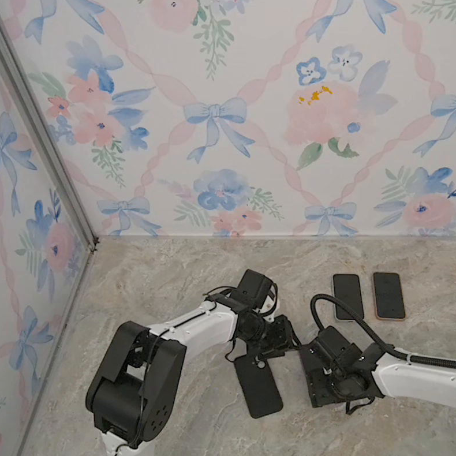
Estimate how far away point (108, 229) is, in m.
1.25
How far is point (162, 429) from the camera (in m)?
0.53
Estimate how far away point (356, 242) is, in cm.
123.4
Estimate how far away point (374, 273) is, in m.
1.15
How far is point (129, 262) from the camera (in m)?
1.18
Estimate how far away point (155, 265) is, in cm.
117.5
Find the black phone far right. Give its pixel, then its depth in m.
(389, 304), 1.086 m
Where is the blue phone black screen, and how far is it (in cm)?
(348, 294), 110.3 cm
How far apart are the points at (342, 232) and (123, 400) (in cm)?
88.4
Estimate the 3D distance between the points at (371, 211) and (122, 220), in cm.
70.4
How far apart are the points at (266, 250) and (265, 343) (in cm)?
42.1
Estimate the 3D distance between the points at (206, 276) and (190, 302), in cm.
9.3
